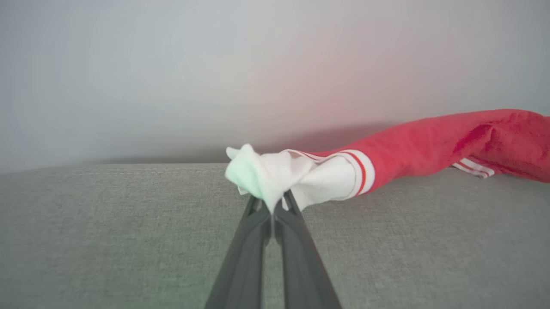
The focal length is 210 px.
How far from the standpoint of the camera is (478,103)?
0.948ft

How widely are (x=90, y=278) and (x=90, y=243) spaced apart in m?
0.024

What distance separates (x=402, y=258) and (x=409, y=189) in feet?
0.217

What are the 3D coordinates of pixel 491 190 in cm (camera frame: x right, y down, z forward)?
(22.7, 4.5, 20.8)

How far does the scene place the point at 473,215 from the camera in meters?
0.184

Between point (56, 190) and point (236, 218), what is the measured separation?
0.150m

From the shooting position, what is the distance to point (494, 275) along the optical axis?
0.503ft

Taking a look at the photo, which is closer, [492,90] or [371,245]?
[371,245]

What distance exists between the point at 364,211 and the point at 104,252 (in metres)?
0.196

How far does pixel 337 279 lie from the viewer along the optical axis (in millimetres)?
143

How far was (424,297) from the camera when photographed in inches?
5.55

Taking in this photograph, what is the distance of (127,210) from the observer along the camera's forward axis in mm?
157

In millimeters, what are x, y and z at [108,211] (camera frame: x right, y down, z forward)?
(-126, 49, 156)

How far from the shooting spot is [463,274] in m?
0.152

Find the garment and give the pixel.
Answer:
[429,146]

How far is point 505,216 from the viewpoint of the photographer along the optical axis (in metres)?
0.186

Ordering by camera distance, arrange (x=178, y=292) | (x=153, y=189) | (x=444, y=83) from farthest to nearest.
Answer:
(x=444, y=83)
(x=153, y=189)
(x=178, y=292)

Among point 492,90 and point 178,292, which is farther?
point 492,90
